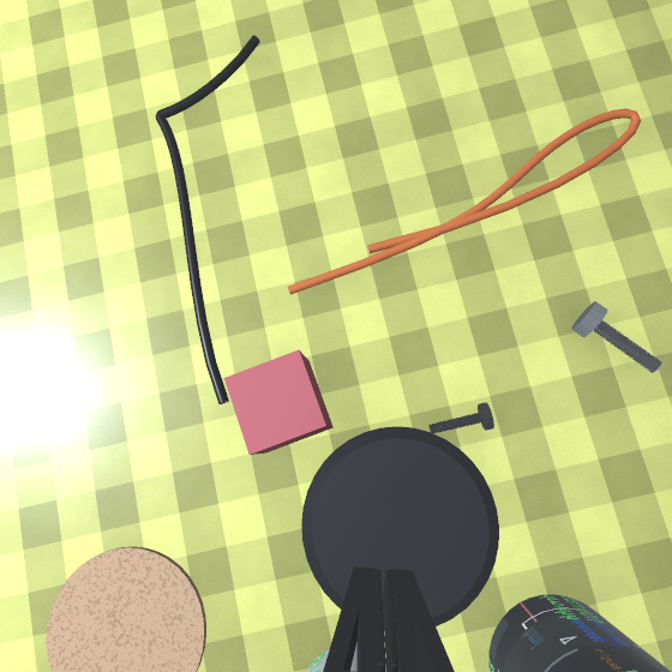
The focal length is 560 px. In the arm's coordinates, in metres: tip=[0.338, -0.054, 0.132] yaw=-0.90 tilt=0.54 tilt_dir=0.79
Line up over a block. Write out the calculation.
Block: at (277, 403)
Going straight down, the gripper lands at: (381, 531)
Gap right in the image ≈ -0.053 m
Gap up in the image ≈ 0.044 m
Image right, in the arm's axes = (cos(yaw), sin(yaw)) = (cos(-0.90), sin(-0.90)) = (0.622, -0.783)
Image up, in the arm's axes = (-sin(yaw), cos(yaw)) = (0.783, 0.622)
Move = gap right * image right + gap up * image up = -0.053 * (0.622, -0.783) + 0.044 * (0.783, 0.622) = (0.001, 0.069) m
Target = tip + move = (0.338, -0.054) + (0.001, 0.069) = (0.339, 0.015) m
Distance to move = sqrt(0.001^2 + 0.069^2) = 0.069 m
Lined up already (within 0.02 m)? 0.069 >= 0.02, so no
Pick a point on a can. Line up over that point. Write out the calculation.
Can: at (402, 517)
Going straight down, the gripper lands at: (381, 531)
Gap right in the image ≈ 0.007 m
Gap up in the image ≈ 0.004 m
Image right, in the arm's axes = (cos(yaw), sin(yaw)) = (cos(-0.90), sin(-0.90)) = (0.622, -0.783)
Image up, in the arm's axes = (-sin(yaw), cos(yaw)) = (0.783, 0.622)
Move = gap right * image right + gap up * image up = 0.007 * (0.622, -0.783) + 0.004 * (0.783, 0.622) = (0.007, -0.003) m
Target = tip + move = (0.338, -0.054) + (0.007, -0.003) = (0.345, -0.057) m
Distance to move = sqrt(0.007^2 + (-0.003)^2) = 0.008 m
Lined up already (within 0.02 m)? 0.008 < 0.02, so yes
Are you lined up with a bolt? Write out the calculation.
Bolt: at (467, 420)
Going straight down, the gripper lands at: (381, 531)
Gap right in the image ≈ 0.044 m
Gap up in the image ≈ 0.042 m
Image right, in the arm's axes = (cos(yaw), sin(yaw)) = (cos(-0.90), sin(-0.90)) = (0.622, -0.783)
Image up, in the arm's axes = (-sin(yaw), cos(yaw)) = (0.783, 0.622)
Move = gap right * image right + gap up * image up = 0.044 * (0.622, -0.783) + 0.042 * (0.783, 0.622) = (0.060, -0.008) m
Target = tip + move = (0.338, -0.054) + (0.060, -0.008) = (0.398, -0.062) m
Distance to move = sqrt(0.060^2 + (-0.008)^2) = 0.061 m
Lined up (within 0.02 m)? 0.061 >= 0.02, so no
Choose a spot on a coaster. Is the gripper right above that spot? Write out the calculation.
Coaster: at (127, 616)
Going straight down, the gripper lands at: (381, 531)
Gap right in the image ≈ -0.133 m
Gap up in the image ≈ -0.071 m
Image right, in the arm's axes = (cos(yaw), sin(yaw)) = (cos(-0.90), sin(-0.90)) = (0.622, -0.783)
Image up, in the arm's axes = (-sin(yaw), cos(yaw)) = (0.783, 0.622)
Move = gap right * image right + gap up * image up = -0.133 * (0.622, -0.783) + (-0.071) * (0.783, 0.622) = (-0.138, 0.060) m
Target = tip + move = (0.338, -0.054) + (-0.138, 0.060) = (0.200, 0.006) m
Distance to move = sqrt((-0.138)^2 + 0.060^2) = 0.150 m
Lined up (within 0.02 m)? 0.150 >= 0.02, so no
